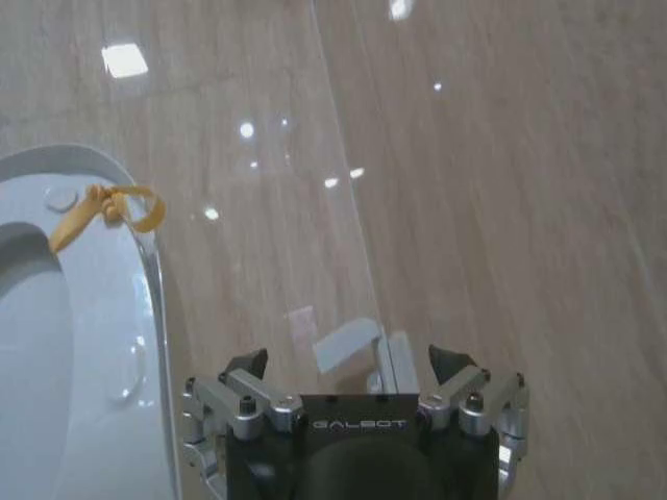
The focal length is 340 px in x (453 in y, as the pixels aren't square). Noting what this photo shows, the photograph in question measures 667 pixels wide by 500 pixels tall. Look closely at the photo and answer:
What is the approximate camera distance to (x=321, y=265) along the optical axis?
71.2 cm

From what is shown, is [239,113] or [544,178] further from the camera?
[239,113]

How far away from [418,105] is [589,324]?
0.856 ft

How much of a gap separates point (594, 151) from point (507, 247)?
0.101 metres

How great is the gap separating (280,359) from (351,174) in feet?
1.106

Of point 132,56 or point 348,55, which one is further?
point 132,56

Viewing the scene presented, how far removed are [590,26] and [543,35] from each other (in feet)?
0.111

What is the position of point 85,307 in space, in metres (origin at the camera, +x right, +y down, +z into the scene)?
(-0.256, 0.038, 0.336)

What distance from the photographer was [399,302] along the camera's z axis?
57.3 cm

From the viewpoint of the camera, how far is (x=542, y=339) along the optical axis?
0.879ft

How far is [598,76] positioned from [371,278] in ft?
1.769

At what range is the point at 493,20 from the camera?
0.267 meters

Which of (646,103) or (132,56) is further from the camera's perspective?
(132,56)

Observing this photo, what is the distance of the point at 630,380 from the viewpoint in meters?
0.201

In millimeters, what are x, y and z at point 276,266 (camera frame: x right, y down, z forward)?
(-129, 13, 703)

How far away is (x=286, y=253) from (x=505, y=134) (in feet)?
1.665

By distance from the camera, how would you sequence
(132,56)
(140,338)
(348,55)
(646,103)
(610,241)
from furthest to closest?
(132,56) > (348,55) > (140,338) > (610,241) > (646,103)

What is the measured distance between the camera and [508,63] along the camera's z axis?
0.259 meters

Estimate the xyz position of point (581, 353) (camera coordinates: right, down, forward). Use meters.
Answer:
(0.169, 0.050, 0.233)

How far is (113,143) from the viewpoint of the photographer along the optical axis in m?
0.716

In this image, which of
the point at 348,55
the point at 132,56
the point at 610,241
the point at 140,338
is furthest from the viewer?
the point at 132,56

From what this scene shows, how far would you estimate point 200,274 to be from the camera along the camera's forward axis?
0.684 m

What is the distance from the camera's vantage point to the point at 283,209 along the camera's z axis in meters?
0.732
